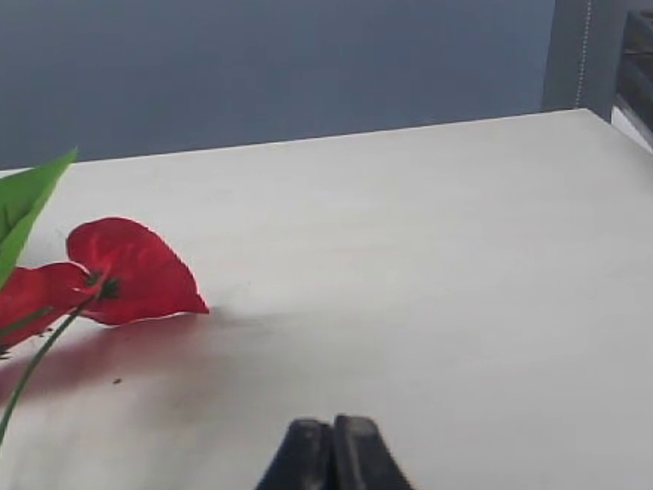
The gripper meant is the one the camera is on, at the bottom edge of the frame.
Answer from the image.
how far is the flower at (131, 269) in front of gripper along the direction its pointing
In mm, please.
~278 millimetres.

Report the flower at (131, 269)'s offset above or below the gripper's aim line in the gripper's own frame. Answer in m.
0.065 metres down.

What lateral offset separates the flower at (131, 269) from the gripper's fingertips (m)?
0.109 metres to the left.

